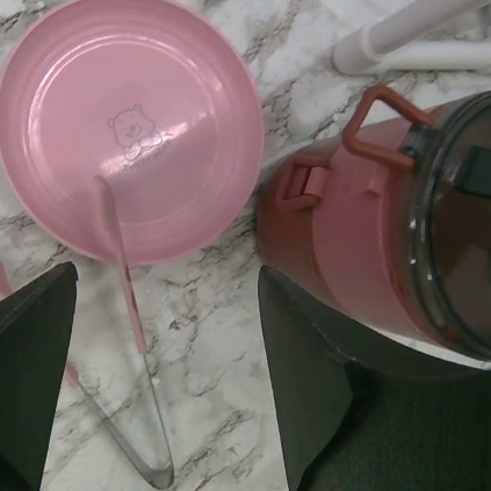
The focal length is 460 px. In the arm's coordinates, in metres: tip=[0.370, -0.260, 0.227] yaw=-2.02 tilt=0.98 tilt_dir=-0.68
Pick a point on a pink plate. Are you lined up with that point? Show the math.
Pink plate: pixel (122, 89)
Where the gripper would land if lowered straight down: (92, 262)
Error right in the image ≈ 0.023 m
Error up in the image ≈ 0.132 m
Image right, in the arm's axes = (cos(yaw), sin(yaw)) = (cos(-2.02), sin(-2.02)) = (-0.434, -0.901)
Image up, in the arm's axes = (-sin(yaw), cos(yaw)) = (0.901, -0.434)
Move = error right * image right + error up * image up = 0.023 * (-0.434, -0.901) + 0.132 * (0.901, -0.434) = (0.109, -0.078) m
Goal = tip + move = (0.370, -0.260) + (0.109, -0.078) = (0.479, -0.338) m
Length of the move = sqrt(0.109^2 + (-0.078)^2) = 0.134 m
Lined up (within 0.02 m)? 0.134 >= 0.02, so no
